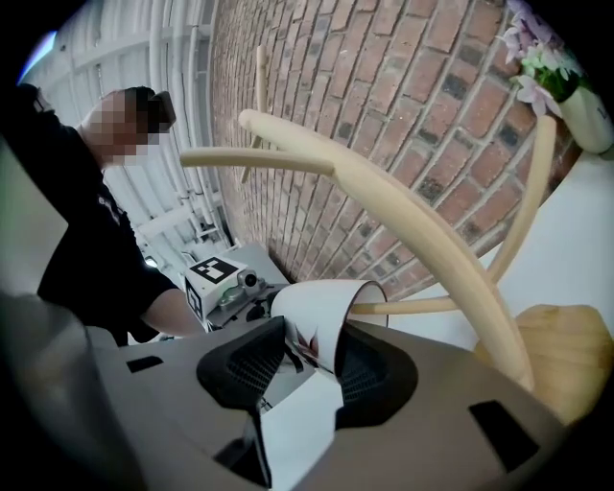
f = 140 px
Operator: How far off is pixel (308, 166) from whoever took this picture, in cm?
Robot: 6.4
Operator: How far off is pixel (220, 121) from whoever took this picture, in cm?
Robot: 78.5
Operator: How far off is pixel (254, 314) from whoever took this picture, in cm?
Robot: 17.2
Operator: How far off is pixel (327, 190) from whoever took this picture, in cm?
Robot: 42.8
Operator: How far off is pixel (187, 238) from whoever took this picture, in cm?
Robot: 206.1
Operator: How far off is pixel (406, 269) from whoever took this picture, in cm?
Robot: 34.0
